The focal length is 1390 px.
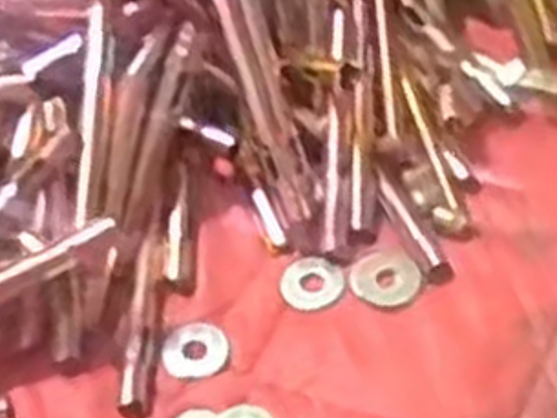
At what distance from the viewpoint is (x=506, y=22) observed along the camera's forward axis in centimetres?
54.7

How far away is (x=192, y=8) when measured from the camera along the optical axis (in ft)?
1.637

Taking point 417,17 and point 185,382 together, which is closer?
point 185,382

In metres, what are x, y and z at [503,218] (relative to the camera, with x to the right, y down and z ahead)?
(0.080, 0.003, 0.494)

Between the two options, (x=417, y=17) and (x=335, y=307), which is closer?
(x=335, y=307)

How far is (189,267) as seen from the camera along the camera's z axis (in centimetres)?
48.2

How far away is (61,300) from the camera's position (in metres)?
0.464

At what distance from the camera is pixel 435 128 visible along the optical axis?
512 millimetres

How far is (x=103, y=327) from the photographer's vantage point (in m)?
0.469

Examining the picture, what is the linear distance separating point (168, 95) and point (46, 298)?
0.274 feet

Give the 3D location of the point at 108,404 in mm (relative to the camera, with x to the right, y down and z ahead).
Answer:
(-55, 64, 451)

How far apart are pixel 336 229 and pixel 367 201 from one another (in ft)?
0.056

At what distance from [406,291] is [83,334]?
0.360 ft

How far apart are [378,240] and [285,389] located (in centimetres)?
6.6

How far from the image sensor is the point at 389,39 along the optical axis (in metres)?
0.516

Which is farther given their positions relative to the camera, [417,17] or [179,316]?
[417,17]

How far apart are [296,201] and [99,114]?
0.074 meters

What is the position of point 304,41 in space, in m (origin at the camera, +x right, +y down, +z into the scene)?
(0.009, -0.062, 0.516)

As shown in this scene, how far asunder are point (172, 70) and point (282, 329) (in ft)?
0.328

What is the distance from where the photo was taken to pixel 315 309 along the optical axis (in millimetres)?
473

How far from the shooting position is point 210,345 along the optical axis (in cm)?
46.7
